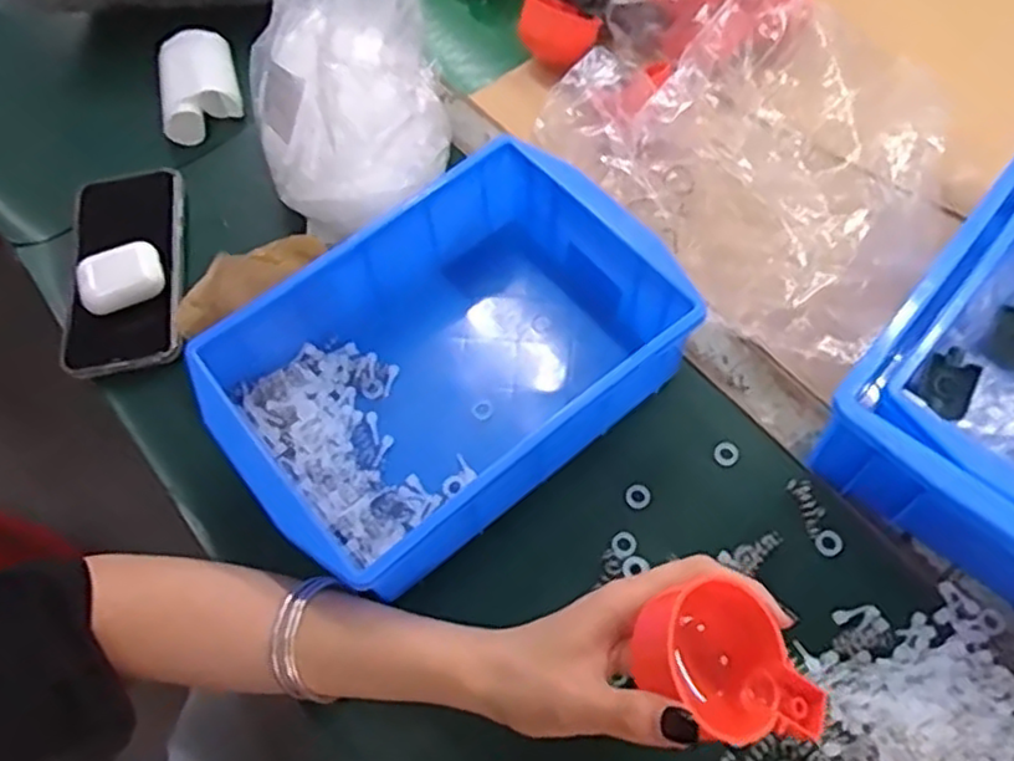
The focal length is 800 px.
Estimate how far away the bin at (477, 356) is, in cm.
47.1
